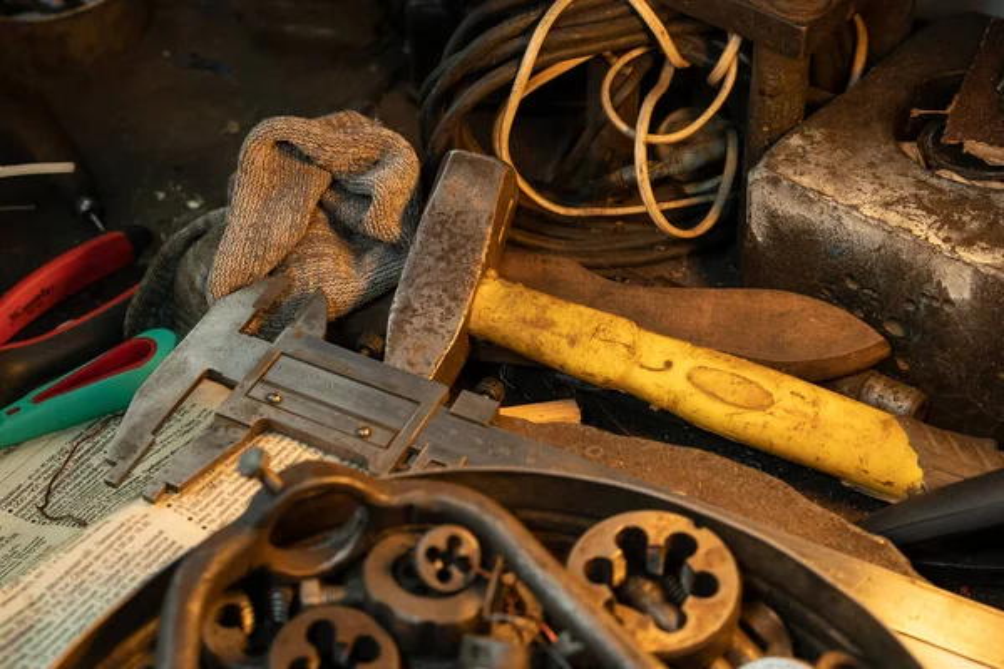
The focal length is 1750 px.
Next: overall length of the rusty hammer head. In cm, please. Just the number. 10.9
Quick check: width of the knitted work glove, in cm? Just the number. 10.0
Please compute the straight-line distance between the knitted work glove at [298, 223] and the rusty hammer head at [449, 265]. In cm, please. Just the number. 8.4
